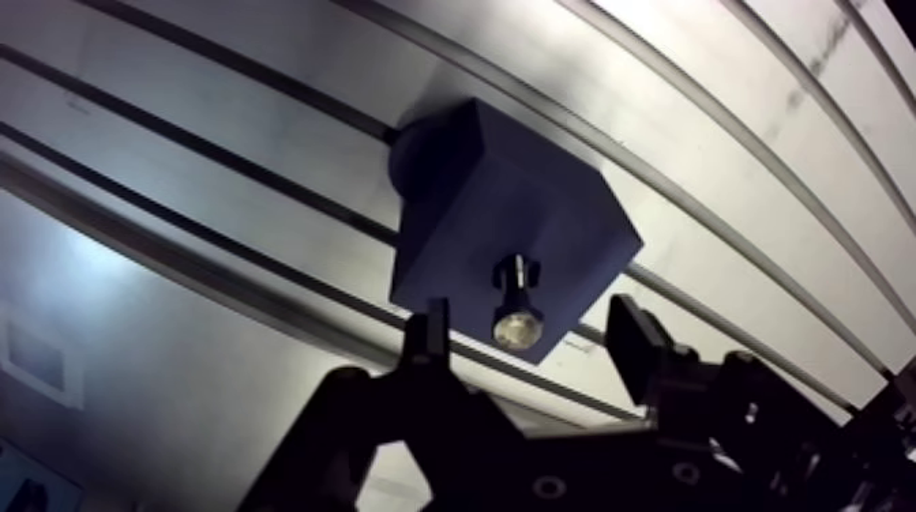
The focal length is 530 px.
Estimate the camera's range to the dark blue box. Roughly 18.2 centimeters
